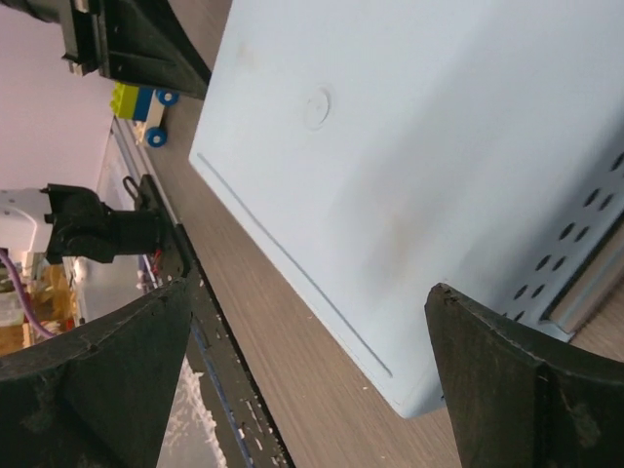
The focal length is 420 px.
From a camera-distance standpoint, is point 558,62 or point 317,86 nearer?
point 558,62

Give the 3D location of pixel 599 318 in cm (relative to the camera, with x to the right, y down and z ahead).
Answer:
(14.0, 4.1, 20.2)

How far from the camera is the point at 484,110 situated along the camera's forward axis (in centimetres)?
16.0

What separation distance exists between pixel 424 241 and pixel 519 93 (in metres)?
0.066

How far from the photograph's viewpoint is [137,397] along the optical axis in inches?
4.07

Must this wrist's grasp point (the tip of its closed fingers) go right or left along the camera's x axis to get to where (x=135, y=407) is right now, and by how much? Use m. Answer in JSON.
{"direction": "left", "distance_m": 0.042}

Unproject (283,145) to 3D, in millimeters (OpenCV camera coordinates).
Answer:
(-17, -53, 254)

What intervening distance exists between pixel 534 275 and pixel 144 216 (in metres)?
0.527

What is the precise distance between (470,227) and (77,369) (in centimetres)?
13.8

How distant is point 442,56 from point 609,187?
0.082 meters

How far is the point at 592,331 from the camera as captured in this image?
0.204 meters

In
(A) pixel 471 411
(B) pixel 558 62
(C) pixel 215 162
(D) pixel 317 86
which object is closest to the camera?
(A) pixel 471 411

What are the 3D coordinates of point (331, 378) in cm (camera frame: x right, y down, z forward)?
(1.6, 12.0, 34.6)

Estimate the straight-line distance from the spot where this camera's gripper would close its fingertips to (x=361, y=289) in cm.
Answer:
6.2

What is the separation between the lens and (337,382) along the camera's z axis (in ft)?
1.113

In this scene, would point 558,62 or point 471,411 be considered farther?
point 558,62

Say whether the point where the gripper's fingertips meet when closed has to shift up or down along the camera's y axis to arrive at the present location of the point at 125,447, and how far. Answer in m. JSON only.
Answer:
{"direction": "down", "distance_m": 0.029}

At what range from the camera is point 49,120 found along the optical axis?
2.375ft

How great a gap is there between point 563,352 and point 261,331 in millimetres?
362

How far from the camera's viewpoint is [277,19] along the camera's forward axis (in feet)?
0.855

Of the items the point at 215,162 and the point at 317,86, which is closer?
the point at 317,86

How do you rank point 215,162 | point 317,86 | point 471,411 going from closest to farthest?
point 471,411 < point 317,86 < point 215,162

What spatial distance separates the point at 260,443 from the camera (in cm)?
42.3

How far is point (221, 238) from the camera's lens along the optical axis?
48.2 cm

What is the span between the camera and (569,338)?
21.1cm

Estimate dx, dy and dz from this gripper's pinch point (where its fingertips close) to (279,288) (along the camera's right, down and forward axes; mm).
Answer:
(-29, 31, 250)

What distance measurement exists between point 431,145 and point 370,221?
0.045m
